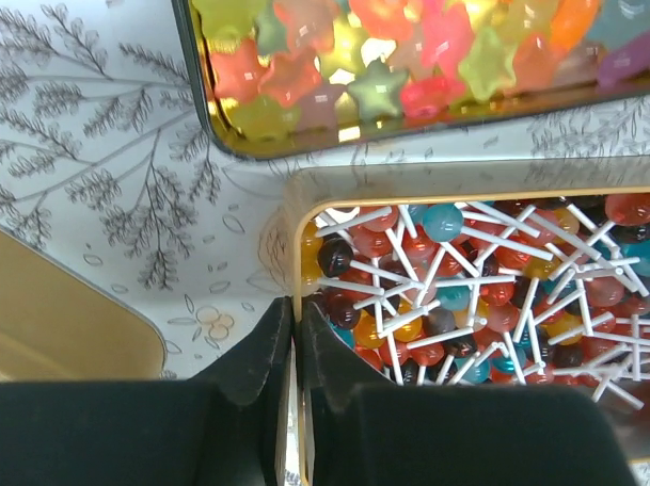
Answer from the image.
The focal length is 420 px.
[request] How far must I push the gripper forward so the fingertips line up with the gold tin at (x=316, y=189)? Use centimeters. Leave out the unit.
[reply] 2.2
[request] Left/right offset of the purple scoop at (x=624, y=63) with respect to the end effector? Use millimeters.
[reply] 111 to the right
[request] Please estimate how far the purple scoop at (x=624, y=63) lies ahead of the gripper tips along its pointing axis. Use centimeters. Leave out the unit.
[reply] 6.0
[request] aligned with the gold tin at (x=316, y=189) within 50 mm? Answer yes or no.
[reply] yes
